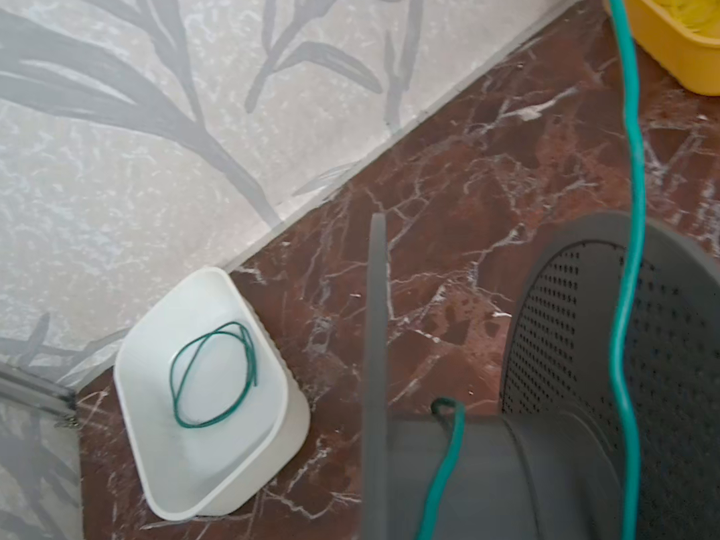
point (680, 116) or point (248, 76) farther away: point (248, 76)
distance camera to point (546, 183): 0.471 m
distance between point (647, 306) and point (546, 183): 0.402 m
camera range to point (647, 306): 0.101 m
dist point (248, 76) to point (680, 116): 0.449 m
